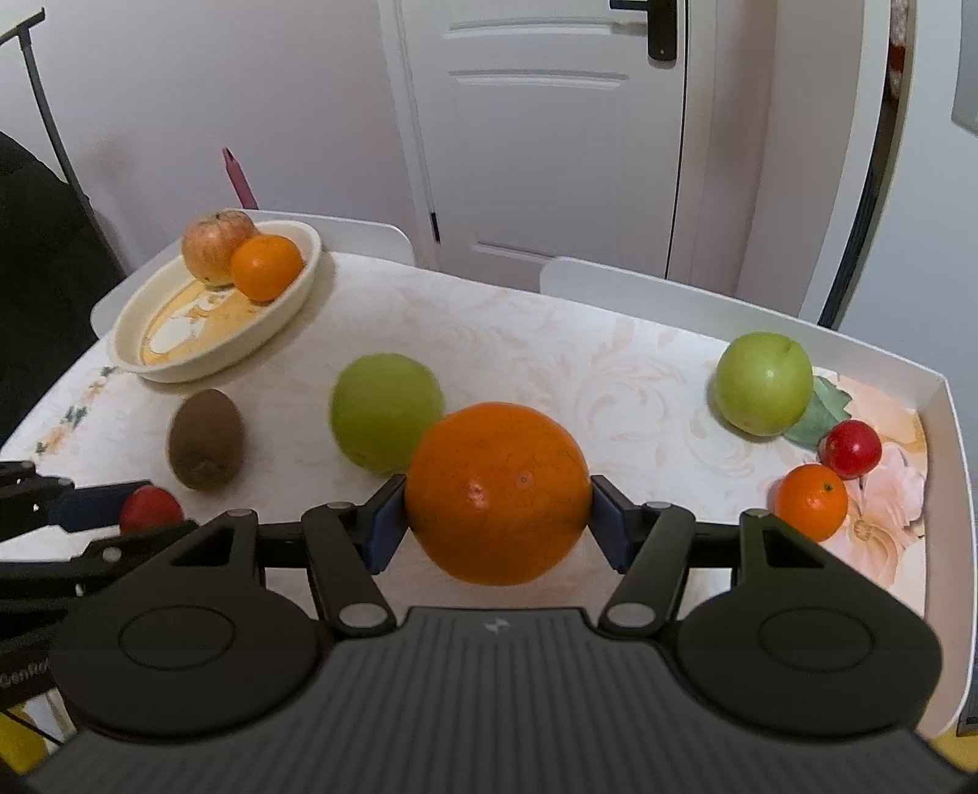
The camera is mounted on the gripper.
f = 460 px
At what distance from the camera does the small orange @ (266, 263) appear?
11.8in

how wide is the large orange @ (497, 497), more than 1in?
yes

Tell me how far into the scene the large orange @ (497, 497) sits, measured from the camera.
4.4in

